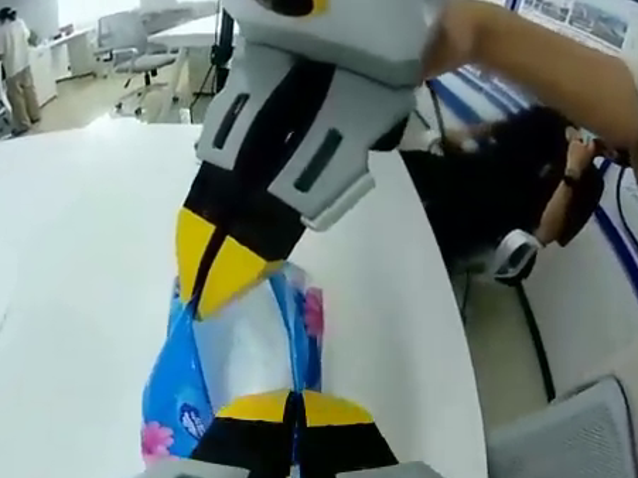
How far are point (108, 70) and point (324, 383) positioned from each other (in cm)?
428.6

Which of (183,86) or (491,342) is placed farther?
(183,86)

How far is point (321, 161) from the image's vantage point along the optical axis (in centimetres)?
11.0

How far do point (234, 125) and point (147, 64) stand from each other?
2579 mm

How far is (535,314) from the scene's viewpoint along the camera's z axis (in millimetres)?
1271

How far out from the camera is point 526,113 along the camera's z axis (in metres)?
0.854

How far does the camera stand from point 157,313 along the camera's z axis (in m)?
0.264

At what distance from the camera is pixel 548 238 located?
782 millimetres

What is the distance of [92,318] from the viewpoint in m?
0.239

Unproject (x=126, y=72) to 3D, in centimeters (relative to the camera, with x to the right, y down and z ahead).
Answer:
(-157.2, -143.2, 183.1)

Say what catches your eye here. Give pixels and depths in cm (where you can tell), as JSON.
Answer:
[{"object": "white table", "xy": [44, 309], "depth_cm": 22.4}, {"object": "soft blue tissue pack", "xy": [249, 340]}]

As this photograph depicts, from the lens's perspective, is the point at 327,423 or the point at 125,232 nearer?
the point at 327,423

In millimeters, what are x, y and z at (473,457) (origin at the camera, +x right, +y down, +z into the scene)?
(165, 220, 215)

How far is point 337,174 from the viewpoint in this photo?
0.107 metres

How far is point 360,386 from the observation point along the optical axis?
25.7cm

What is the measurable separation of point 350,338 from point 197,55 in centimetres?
219.2

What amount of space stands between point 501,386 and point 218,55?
162.9 centimetres

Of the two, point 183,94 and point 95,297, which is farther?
point 183,94
